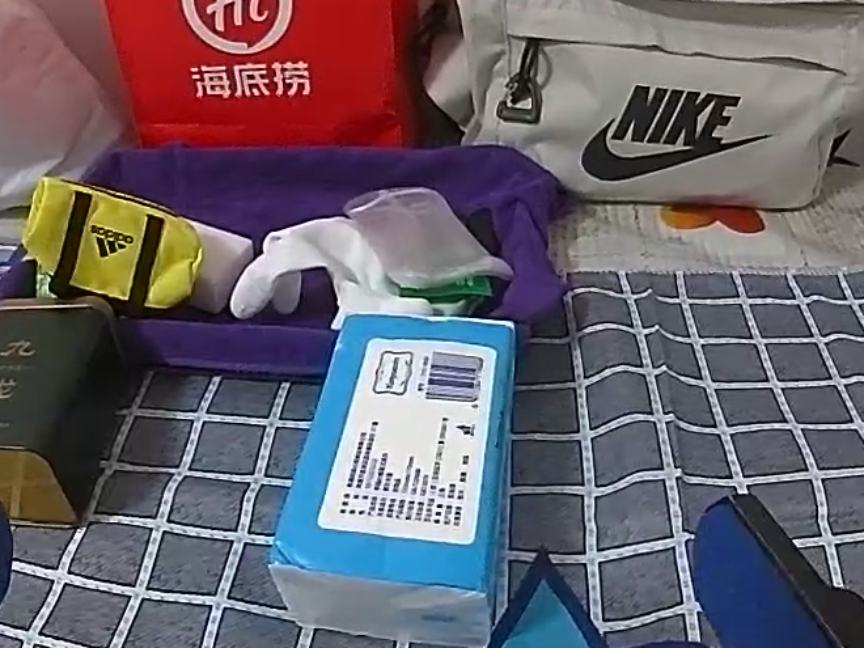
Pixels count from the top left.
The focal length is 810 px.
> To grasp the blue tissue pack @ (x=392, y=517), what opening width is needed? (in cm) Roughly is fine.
9 centimetres.
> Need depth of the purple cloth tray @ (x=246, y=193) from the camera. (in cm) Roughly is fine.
63 centimetres.
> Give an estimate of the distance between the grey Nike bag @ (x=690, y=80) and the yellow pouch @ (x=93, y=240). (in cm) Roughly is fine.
42 centimetres.
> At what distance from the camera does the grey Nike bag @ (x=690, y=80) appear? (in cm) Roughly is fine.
53 centimetres.
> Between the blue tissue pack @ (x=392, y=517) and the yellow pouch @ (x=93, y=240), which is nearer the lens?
The blue tissue pack.
